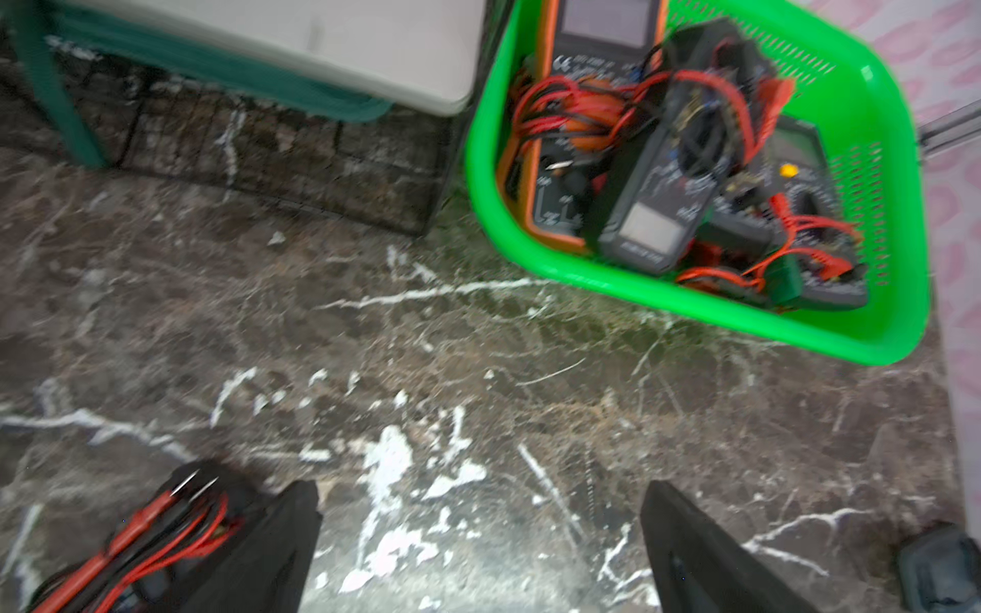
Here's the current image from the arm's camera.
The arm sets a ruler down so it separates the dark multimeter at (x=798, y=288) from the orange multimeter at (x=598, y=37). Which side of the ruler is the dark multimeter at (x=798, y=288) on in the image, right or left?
right
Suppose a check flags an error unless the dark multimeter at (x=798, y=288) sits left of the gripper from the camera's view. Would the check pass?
no
